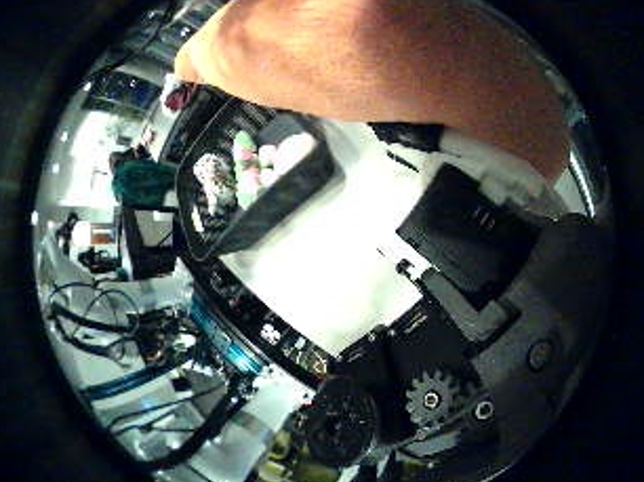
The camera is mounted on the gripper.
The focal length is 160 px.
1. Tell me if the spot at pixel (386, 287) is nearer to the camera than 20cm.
No.
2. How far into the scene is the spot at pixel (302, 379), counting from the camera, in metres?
Around 0.305m.
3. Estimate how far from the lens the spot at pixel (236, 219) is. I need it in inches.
Around 9.4in.
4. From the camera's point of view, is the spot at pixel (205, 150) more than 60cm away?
No.
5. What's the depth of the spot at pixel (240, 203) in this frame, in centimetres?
Around 32.3cm.
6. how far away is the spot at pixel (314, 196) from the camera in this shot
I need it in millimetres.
Around 345mm.
